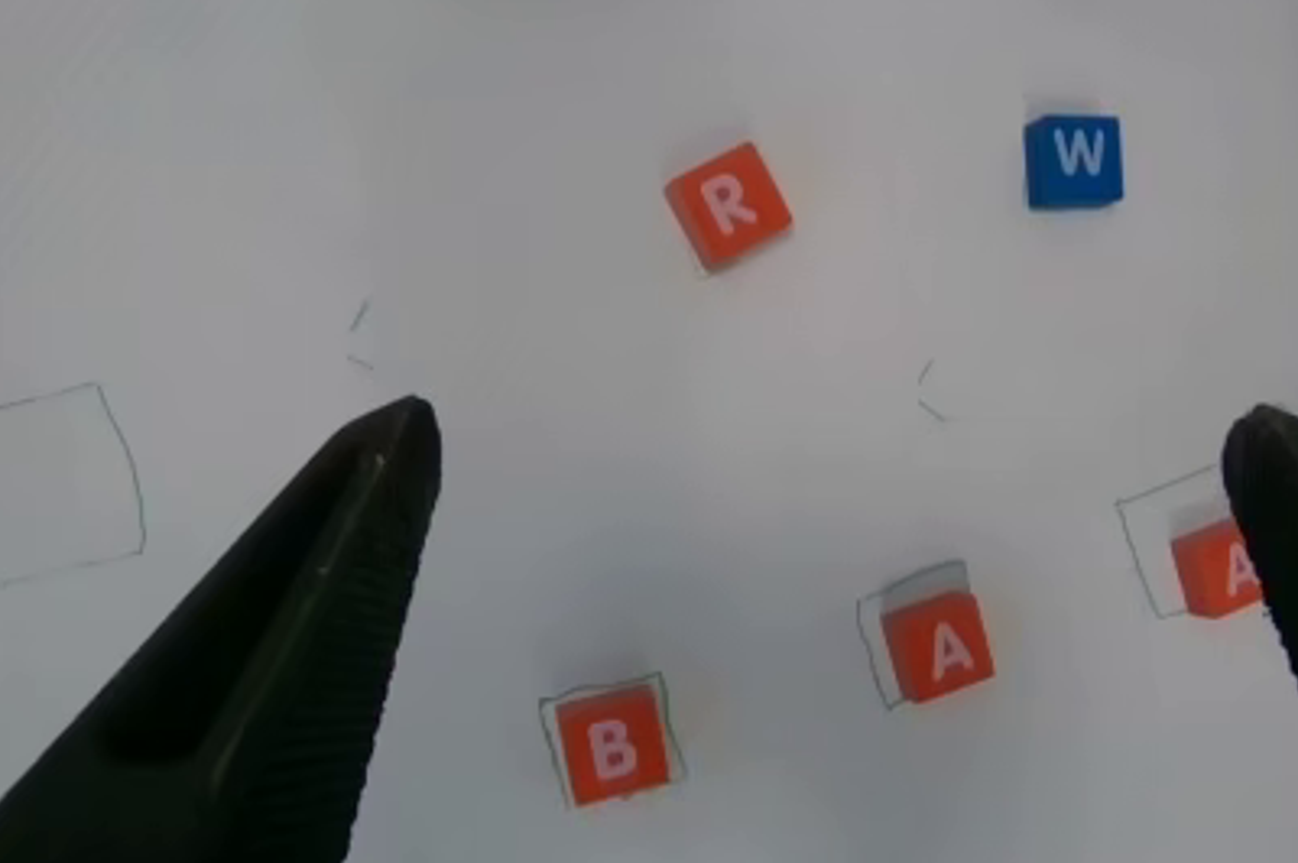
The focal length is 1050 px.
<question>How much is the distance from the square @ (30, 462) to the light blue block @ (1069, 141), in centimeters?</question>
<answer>33.8</answer>
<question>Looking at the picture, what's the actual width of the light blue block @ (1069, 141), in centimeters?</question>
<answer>3.3</answer>
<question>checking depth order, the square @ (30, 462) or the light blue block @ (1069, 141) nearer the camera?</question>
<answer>square</answer>
